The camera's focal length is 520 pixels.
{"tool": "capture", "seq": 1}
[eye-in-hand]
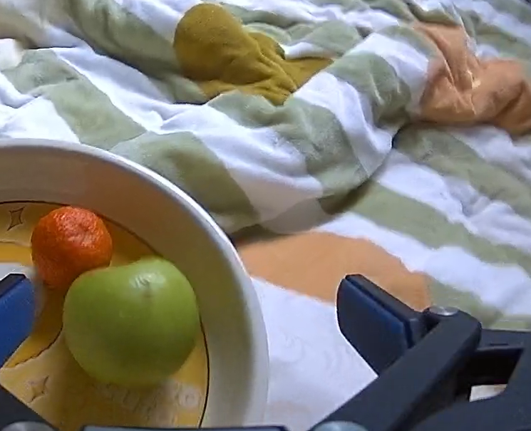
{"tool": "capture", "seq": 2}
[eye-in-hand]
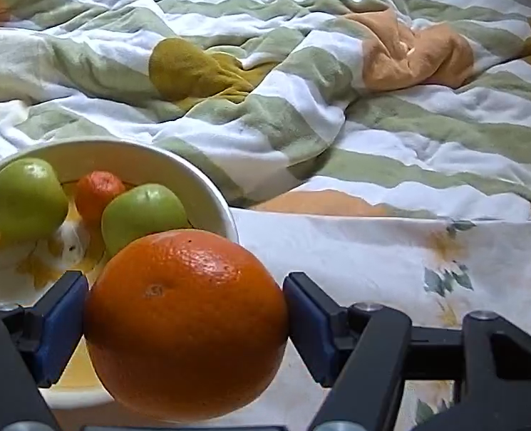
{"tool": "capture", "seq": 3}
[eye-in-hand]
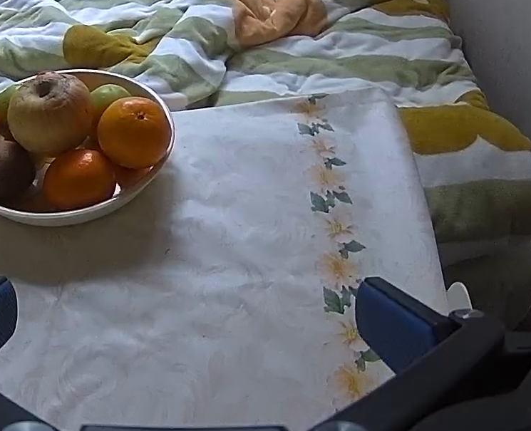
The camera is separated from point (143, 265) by 387 mm.
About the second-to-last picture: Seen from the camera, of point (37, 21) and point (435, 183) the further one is point (37, 21).
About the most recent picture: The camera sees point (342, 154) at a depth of 490 mm.
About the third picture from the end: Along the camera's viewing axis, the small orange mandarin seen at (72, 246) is 203 mm out.
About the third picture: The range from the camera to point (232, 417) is 319 mm.
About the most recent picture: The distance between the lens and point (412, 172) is 467 mm.
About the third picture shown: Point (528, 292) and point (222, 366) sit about 567 mm from each other.
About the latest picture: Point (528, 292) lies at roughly 721 mm from the camera.
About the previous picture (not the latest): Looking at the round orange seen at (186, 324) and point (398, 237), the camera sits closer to the round orange seen at (186, 324).
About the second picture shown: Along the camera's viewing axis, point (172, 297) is 113 mm out.
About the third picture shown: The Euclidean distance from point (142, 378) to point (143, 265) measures 92 mm.
